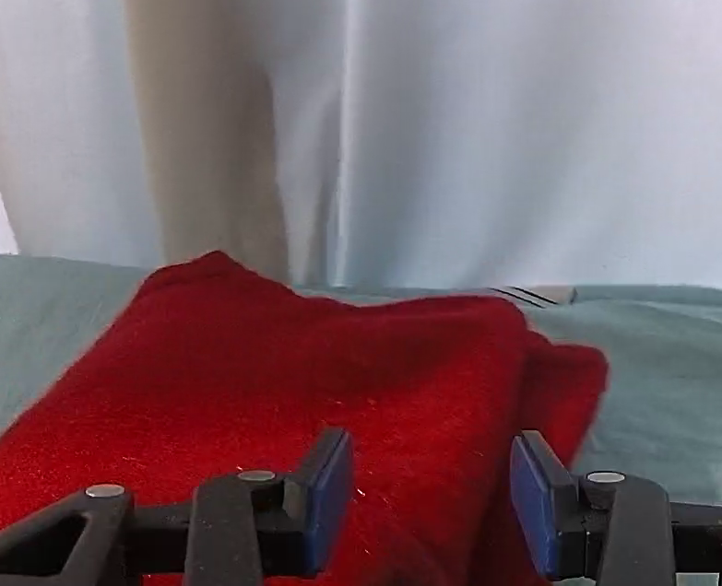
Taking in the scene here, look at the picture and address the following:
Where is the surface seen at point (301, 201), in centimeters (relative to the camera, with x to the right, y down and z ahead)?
(-4.7, -7.1, 53.6)

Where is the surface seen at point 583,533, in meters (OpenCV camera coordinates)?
(0.031, 0.034, 0.090)

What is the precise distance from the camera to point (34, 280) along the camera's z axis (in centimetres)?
60.2

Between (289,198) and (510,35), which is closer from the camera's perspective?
(510,35)

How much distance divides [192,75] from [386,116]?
0.482 ft

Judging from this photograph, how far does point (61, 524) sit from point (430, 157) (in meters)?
0.434

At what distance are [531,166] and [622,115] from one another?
0.076 metres

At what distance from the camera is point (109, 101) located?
51.4cm

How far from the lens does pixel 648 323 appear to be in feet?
1.568

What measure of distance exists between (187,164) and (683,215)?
1.244ft

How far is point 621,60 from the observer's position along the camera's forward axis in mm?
416

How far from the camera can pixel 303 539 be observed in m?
0.093

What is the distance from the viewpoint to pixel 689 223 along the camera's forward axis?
1.546ft

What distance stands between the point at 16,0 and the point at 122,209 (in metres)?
0.206

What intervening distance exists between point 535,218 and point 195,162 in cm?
26.3

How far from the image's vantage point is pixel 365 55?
0.444m

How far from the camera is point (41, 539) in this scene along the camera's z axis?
3.18 inches

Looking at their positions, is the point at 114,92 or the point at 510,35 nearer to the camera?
the point at 510,35

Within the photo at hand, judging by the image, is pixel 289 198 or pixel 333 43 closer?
pixel 333 43

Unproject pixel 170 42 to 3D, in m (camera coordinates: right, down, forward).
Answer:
(-0.140, -0.179, 0.462)

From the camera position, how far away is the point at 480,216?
20.10 inches
